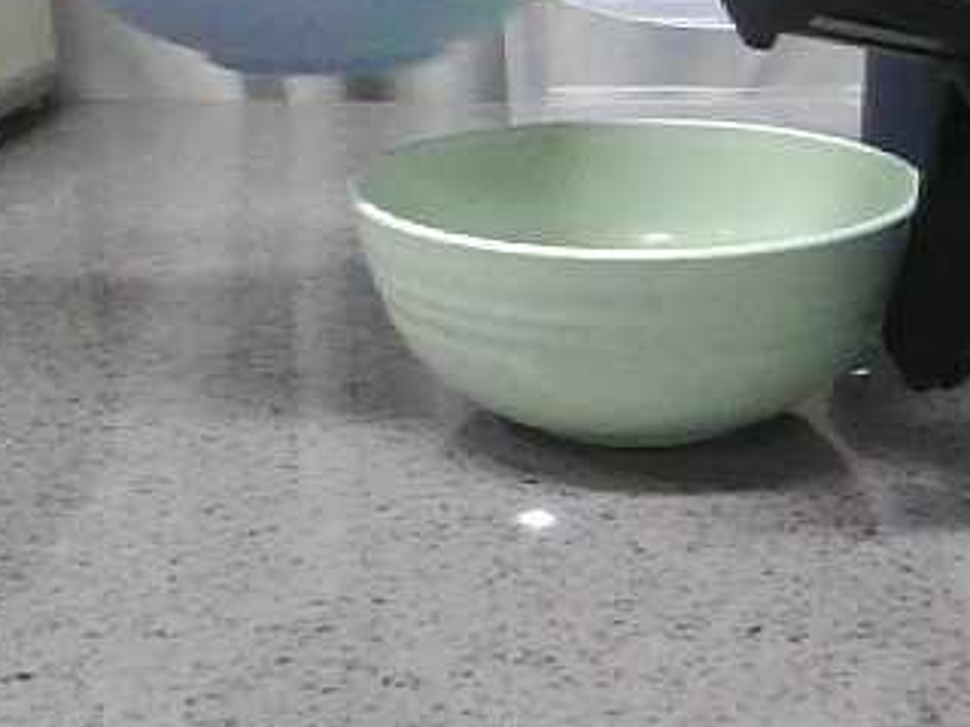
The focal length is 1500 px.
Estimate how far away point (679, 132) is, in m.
0.409
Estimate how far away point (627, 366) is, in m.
0.303
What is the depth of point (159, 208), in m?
0.764
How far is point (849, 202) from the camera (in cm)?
38.2
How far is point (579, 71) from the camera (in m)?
0.752
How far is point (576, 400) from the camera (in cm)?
31.1
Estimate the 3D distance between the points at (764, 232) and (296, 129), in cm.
42.5
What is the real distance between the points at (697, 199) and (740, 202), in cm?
1.2
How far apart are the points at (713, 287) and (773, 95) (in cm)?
51.8
